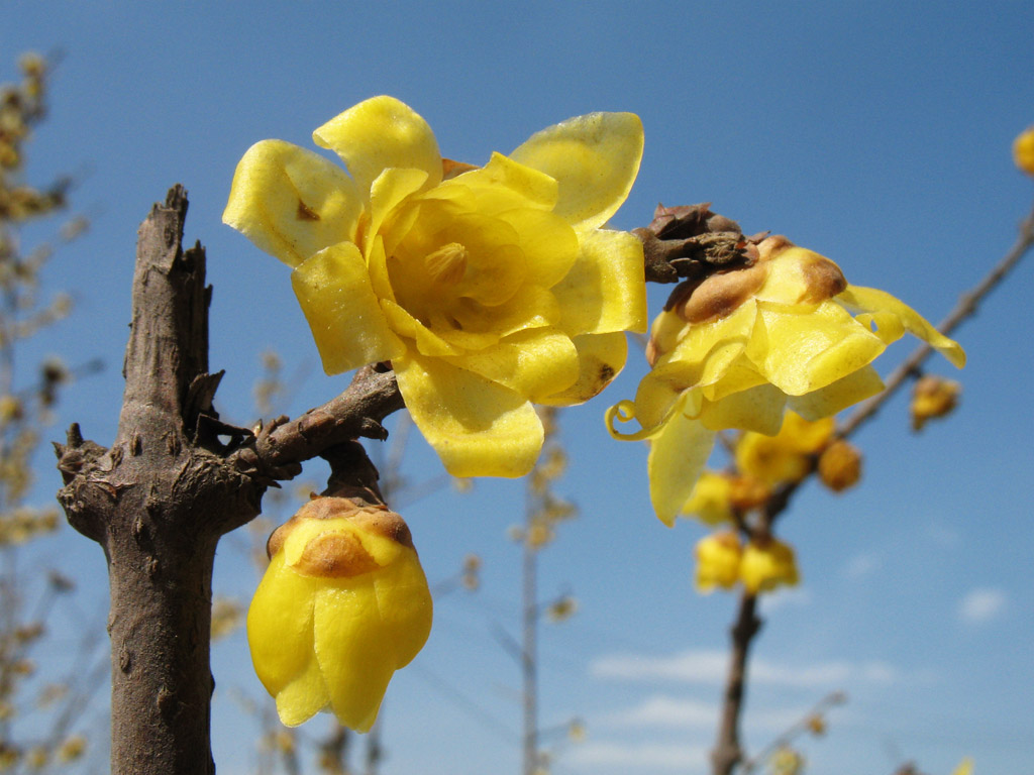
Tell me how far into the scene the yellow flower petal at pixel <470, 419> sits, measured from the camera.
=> 2.9 inches
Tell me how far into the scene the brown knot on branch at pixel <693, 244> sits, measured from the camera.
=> 3.3 inches
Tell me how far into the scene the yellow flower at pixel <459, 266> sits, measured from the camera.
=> 3.2 inches
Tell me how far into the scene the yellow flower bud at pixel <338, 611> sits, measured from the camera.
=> 2.8 inches
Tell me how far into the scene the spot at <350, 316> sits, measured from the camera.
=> 2.9 inches
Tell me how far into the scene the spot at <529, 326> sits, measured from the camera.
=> 3.1 inches
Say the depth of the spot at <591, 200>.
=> 3.2 inches
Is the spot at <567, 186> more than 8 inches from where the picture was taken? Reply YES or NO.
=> NO
